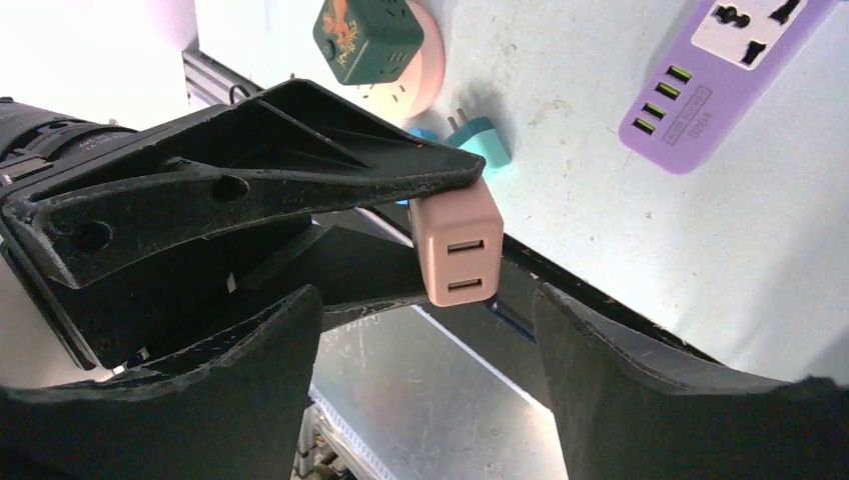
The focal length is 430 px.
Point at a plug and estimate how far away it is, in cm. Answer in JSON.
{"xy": [455, 217], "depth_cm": 13.4}
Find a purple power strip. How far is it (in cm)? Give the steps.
Pixel: (706, 85)
Opposite edges: (681, 31), (758, 95)
Apparent size = sqrt((758 - 681)^2 + (95 - 31)^2) = 100 px
True size: about 5.0 cm
Depth = focal length * true size / apparent size = 430 * 5.0 / 100 = 21.5 cm
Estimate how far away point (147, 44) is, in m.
0.69
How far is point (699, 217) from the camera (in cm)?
26.9
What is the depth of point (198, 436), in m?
0.07
